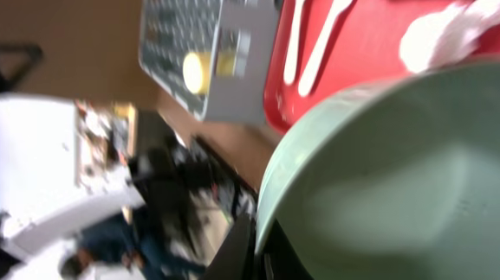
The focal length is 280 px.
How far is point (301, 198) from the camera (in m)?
0.13
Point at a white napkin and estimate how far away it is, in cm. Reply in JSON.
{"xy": [438, 39], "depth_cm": 20.6}
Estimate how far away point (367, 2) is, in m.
0.28
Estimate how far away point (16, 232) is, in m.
0.39
